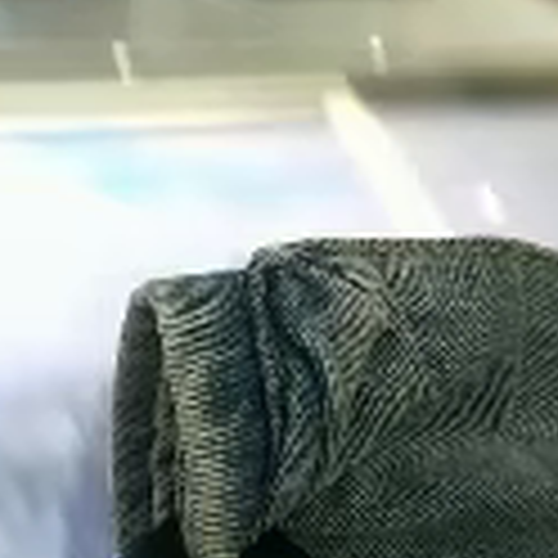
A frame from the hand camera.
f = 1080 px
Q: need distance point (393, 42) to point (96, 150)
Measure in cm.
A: Somewhere around 38.2 centimeters.
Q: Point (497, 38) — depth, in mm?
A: I'd say 1211 millimeters.
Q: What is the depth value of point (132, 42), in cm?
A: Looks like 108.7 centimeters.
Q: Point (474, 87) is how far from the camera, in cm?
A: It's 112.8 centimeters away.
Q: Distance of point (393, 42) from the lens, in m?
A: I'd say 1.171 meters.
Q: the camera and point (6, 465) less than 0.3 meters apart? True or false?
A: False.
